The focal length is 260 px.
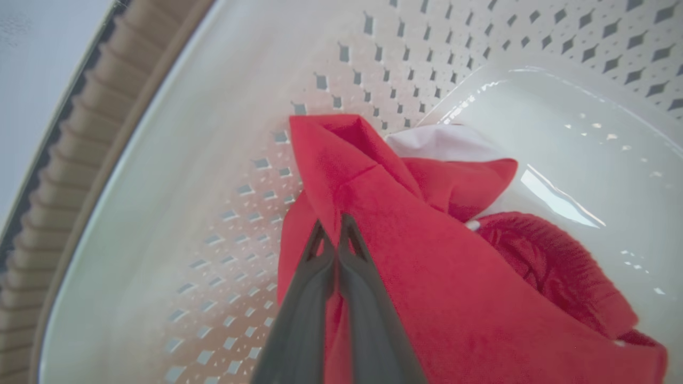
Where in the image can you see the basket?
[133, 175]

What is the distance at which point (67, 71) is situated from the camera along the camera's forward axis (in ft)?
0.740
